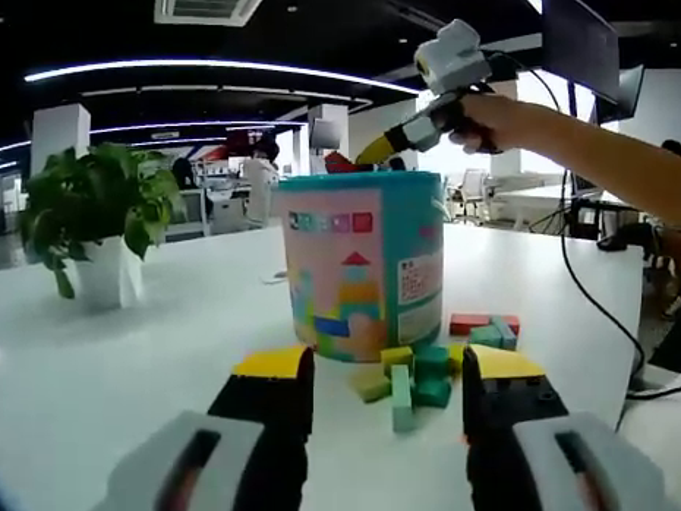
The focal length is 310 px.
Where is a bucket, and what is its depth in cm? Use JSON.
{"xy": [362, 232], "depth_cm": 29.2}
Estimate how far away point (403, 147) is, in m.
0.326
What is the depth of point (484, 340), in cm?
29.6
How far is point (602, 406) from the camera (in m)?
0.187
